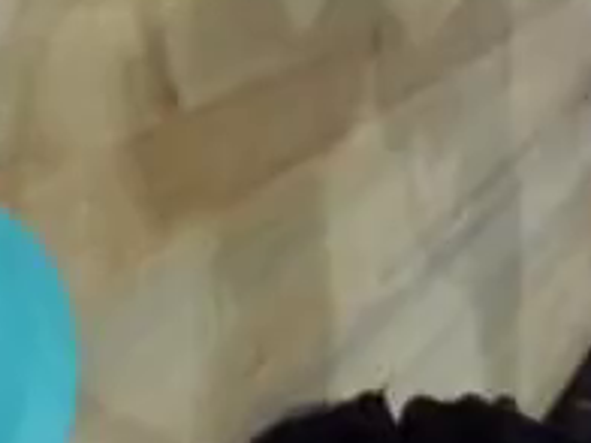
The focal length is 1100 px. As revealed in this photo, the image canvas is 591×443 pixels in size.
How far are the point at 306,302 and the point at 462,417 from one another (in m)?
0.34

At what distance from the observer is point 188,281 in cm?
43.2

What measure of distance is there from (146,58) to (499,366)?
45.8 centimetres

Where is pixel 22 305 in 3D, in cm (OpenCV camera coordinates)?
(-8.6, 2.6, 33.6)

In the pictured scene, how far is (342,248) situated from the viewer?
1.810 ft

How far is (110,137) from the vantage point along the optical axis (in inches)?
15.07

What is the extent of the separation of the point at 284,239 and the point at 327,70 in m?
0.08

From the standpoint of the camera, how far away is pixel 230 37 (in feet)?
1.48

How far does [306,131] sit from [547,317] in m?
0.43

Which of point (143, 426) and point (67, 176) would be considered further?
point (143, 426)

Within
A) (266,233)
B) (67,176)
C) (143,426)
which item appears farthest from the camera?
(266,233)

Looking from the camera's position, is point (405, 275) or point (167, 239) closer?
point (167, 239)

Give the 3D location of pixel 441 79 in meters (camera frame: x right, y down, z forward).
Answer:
(0.081, -0.079, 0.653)

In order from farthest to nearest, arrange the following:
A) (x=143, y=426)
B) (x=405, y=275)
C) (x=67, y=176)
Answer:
(x=405, y=275), (x=143, y=426), (x=67, y=176)

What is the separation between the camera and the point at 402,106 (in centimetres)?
60.8

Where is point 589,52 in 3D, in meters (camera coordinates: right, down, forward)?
(0.225, -0.129, 0.916)

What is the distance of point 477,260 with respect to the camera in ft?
2.39

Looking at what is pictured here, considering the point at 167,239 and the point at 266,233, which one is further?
the point at 266,233

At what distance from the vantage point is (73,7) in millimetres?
364

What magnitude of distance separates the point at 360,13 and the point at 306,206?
0.337ft

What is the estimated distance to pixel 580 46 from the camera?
896 millimetres

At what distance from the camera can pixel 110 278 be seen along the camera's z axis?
38.6cm

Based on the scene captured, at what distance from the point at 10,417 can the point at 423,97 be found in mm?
360
